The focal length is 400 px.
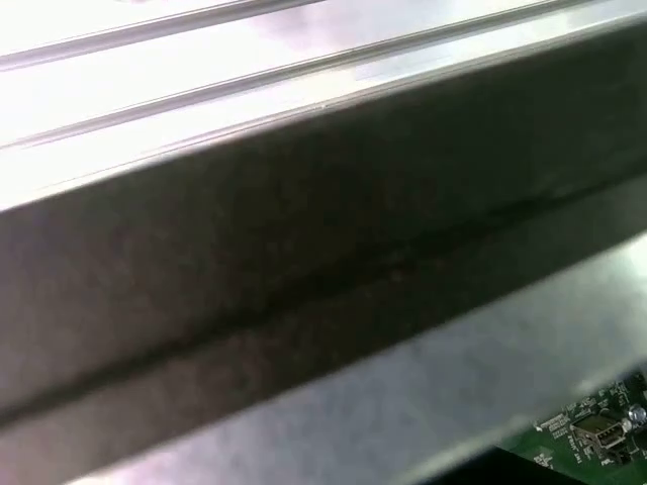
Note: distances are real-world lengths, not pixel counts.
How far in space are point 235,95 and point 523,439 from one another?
20.9 cm

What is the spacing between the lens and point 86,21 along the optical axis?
7.46 inches

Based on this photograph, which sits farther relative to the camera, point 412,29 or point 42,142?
point 412,29

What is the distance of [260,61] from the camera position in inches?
7.91

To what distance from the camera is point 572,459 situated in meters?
0.18

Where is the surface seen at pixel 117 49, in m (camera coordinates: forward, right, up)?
(0.190, -0.098, 0.096)

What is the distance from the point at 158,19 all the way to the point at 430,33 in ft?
0.46

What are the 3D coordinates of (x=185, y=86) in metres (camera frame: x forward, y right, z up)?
(0.193, -0.066, 0.078)

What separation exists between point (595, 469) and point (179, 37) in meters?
0.28

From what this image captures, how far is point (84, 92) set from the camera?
0.18m

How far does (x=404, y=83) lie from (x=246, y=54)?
3.27 inches

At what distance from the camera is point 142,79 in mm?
190

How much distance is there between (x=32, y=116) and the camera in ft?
0.59

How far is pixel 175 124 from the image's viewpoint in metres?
0.19

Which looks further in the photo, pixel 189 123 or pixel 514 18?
pixel 514 18

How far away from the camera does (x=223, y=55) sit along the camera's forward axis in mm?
198
